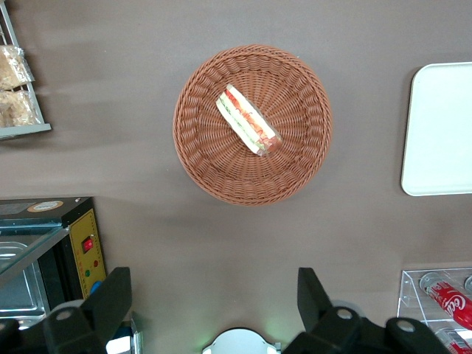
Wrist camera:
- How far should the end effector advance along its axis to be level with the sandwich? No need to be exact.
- 33 centimeters.
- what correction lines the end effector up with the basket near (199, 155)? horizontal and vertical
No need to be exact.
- Left 6 centimeters, up 3 centimeters.
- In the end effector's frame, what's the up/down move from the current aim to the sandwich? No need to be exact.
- Up 8 centimeters.
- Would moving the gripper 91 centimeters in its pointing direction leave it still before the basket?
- No.
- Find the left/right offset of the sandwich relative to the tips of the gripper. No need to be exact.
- Right 3 centimeters.
